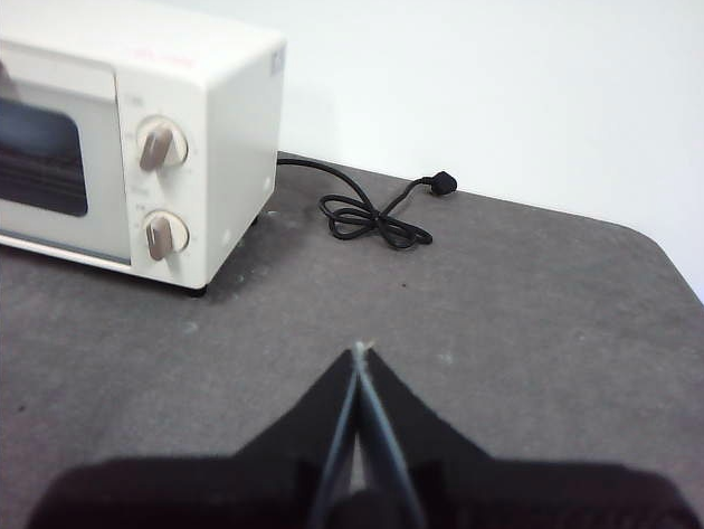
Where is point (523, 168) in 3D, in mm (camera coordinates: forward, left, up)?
(734, -251, 141)

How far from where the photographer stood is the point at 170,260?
414 mm

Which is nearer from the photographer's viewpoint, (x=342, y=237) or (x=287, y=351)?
(x=287, y=351)

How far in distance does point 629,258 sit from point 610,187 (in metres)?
0.12

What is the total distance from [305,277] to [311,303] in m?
0.04

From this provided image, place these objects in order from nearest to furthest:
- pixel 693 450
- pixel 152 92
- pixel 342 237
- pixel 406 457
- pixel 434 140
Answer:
pixel 406 457, pixel 152 92, pixel 693 450, pixel 342 237, pixel 434 140

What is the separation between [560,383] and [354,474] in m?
0.23

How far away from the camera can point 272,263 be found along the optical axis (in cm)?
52.7

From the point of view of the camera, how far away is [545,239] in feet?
2.23

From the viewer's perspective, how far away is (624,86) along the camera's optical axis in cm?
65.4

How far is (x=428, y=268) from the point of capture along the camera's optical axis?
0.57 meters

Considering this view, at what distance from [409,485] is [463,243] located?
0.58m

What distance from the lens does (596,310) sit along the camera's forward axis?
558 millimetres

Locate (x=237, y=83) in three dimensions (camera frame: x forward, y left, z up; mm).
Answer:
(384, 87, 137)

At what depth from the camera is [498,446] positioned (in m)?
0.38

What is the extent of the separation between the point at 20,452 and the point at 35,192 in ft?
0.66

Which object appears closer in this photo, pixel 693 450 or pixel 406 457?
pixel 406 457

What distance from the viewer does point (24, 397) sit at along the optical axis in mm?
348

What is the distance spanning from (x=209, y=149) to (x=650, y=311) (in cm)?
51.3

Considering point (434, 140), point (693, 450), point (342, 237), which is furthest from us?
point (434, 140)

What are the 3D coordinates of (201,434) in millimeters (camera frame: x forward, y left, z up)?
(349, 103, -117)

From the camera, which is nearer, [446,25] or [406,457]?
[406,457]

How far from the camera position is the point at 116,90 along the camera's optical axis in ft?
1.13
